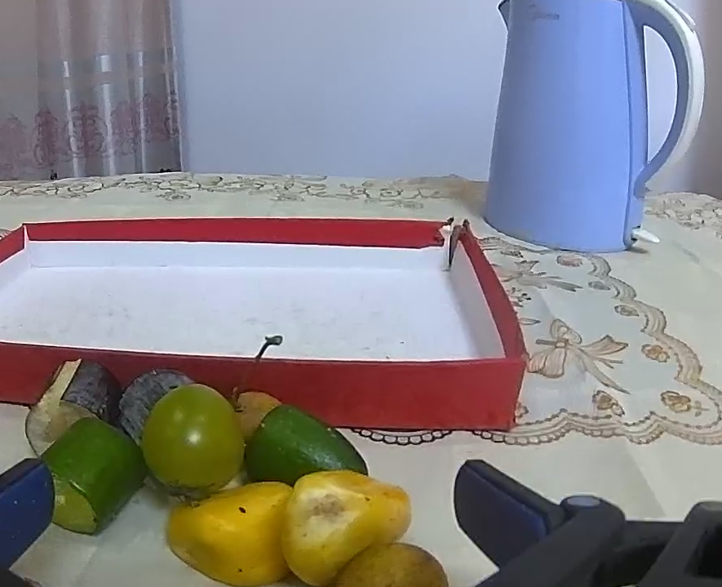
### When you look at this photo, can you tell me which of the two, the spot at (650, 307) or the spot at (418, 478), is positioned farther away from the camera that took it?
the spot at (650, 307)

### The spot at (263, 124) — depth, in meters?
1.35 meters

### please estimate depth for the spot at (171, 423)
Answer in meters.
0.18 meters

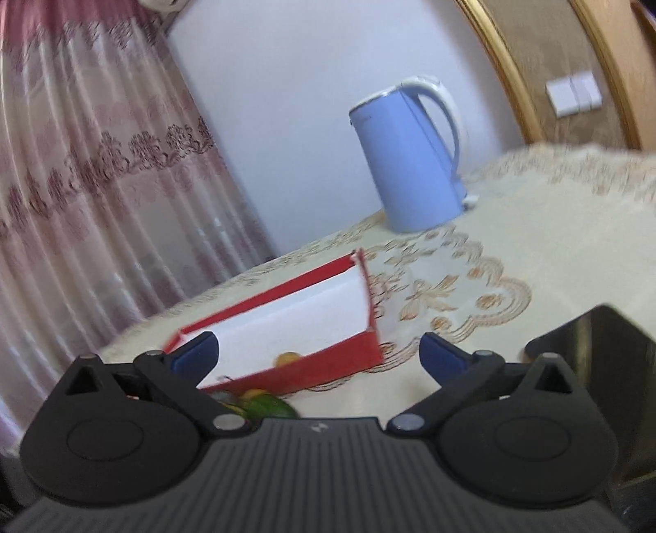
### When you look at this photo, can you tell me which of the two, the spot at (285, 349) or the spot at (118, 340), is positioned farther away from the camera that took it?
the spot at (118, 340)

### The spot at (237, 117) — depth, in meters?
1.30 meters

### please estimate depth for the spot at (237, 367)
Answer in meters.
0.33 meters

